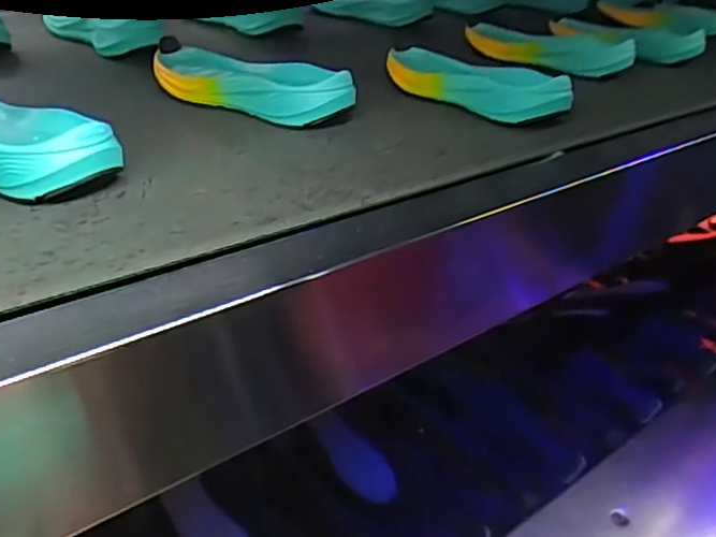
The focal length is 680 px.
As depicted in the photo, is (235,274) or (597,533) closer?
(235,274)

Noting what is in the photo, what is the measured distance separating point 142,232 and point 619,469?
67.1cm

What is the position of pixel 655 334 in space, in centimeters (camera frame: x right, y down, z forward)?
(54.5, 12.1, 125.3)

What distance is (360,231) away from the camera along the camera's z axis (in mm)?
381

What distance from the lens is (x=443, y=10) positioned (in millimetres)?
1021

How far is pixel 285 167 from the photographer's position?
47.8cm

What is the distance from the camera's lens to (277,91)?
547mm

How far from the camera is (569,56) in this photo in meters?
0.79

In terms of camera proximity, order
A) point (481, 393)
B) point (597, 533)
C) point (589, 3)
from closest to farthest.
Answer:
1. point (597, 533)
2. point (481, 393)
3. point (589, 3)

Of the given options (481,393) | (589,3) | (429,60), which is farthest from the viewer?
(589,3)

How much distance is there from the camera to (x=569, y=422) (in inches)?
37.26

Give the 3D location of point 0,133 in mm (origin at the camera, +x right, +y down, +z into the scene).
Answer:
(-249, -94, 469)

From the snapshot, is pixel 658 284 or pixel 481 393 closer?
pixel 481 393

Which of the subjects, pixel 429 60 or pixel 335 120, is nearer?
pixel 335 120

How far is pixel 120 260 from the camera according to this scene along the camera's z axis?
34.7 cm

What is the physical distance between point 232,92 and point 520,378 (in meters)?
0.62

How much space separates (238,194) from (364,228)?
0.303 feet

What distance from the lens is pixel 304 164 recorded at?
483mm

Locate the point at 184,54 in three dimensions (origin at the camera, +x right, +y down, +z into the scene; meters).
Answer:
(-0.168, -0.207, 0.652)

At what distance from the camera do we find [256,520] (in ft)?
2.52

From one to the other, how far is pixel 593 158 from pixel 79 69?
19.14 inches

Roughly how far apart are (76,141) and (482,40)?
609 mm

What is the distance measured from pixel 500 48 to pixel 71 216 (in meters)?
0.61
